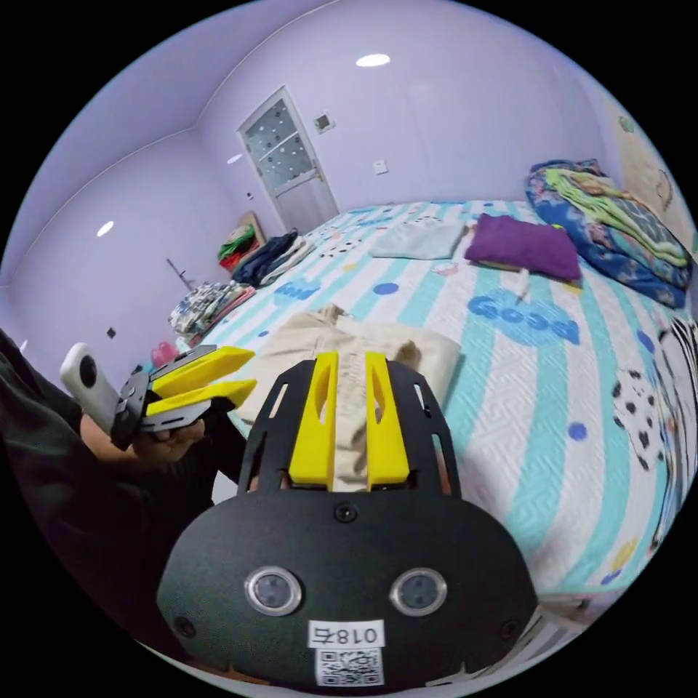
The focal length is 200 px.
i need the depth for the surface at <477, 447>
In metres, please.

0.182m

Q: distance between the surface at <484, 211> and the surface at <400, 250> in metres?

0.644m

Which one's nearer, the surface at <465, 446> or the surface at <400, 250>?

the surface at <465, 446>

what depth is the surface at <297, 454> at
In metres, please.

0.065m

